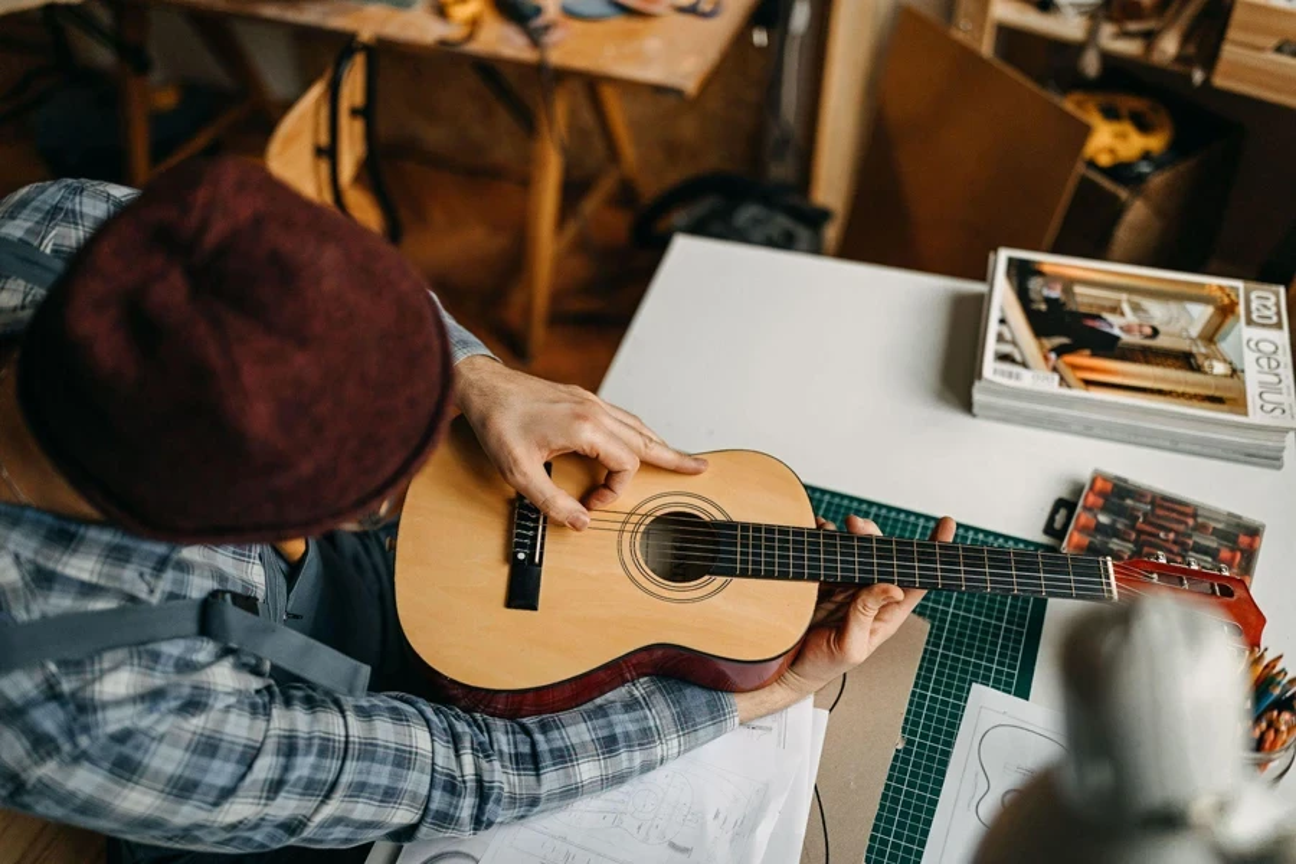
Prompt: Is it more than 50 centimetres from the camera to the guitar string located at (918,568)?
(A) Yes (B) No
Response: (A) Yes

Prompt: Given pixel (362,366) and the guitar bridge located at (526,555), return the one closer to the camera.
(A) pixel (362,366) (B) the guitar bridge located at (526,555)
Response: (A) pixel (362,366)

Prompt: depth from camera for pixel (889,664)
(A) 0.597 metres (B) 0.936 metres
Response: (B) 0.936 metres

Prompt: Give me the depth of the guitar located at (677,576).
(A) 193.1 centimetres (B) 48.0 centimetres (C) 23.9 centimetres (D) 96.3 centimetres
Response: (D) 96.3 centimetres

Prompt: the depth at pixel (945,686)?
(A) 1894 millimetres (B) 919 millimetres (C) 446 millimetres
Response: (B) 919 millimetres

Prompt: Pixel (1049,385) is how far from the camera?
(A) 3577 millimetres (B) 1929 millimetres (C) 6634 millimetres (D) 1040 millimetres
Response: (D) 1040 millimetres

